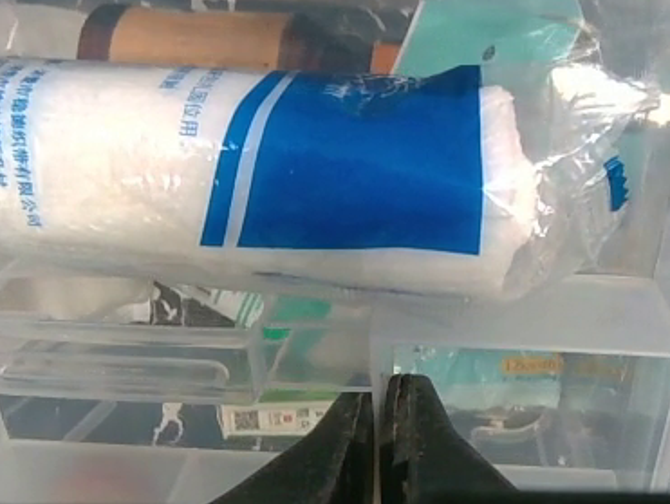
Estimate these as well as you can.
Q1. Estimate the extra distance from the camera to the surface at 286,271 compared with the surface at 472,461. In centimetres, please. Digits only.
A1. 8.2

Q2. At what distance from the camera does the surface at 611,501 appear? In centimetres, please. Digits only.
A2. 3.2

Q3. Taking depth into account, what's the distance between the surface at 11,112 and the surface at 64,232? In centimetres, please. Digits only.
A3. 2.8

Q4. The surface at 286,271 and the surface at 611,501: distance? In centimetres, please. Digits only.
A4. 14.4

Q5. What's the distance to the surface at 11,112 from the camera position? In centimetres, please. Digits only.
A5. 16.7

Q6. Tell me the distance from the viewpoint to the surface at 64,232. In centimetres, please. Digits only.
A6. 17.5

